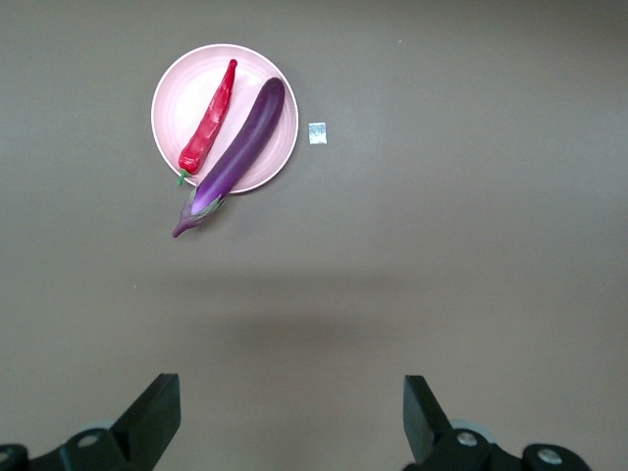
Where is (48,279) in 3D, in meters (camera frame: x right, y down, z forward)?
(-0.392, 0.058, 0.551)

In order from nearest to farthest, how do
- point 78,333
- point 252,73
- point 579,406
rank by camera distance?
1. point 252,73
2. point 78,333
3. point 579,406

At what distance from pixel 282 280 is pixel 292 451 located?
27.9 cm

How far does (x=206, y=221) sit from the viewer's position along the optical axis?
0.553 m

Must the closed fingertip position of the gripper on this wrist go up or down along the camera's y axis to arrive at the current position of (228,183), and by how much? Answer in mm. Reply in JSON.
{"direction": "up", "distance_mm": 136}

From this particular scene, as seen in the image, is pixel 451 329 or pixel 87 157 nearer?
pixel 87 157

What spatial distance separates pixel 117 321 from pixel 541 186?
66.7 cm

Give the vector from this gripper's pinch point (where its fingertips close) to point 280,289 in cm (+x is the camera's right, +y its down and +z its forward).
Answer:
(-4.5, 1.3, 40.5)

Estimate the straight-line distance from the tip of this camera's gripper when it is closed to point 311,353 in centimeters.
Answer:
43.3

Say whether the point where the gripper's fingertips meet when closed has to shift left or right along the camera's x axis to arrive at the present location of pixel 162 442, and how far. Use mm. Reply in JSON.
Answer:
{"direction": "left", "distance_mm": 45}

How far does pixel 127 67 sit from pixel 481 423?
0.759 meters

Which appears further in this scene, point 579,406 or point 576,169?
point 579,406

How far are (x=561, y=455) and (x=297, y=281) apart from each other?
0.484 metres

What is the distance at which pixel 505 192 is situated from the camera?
0.569 metres

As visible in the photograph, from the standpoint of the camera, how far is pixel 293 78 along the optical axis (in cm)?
53.6

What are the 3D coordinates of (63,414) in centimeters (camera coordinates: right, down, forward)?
(-38.7, 26.7, 57.5)

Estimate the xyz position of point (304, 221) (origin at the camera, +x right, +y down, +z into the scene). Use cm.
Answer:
(-1.8, -2.7, 55.9)

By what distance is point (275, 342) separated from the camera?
57.8 centimetres

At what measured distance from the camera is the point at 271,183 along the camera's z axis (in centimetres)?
55.1

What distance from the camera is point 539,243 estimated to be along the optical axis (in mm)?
580

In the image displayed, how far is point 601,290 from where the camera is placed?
1.950 ft

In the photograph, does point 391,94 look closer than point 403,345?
Yes

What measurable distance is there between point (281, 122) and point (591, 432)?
702 mm

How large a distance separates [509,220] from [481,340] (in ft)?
0.632

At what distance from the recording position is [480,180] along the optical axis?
565 millimetres

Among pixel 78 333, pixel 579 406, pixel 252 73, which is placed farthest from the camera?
pixel 579 406

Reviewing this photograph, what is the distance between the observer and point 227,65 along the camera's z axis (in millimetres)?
523
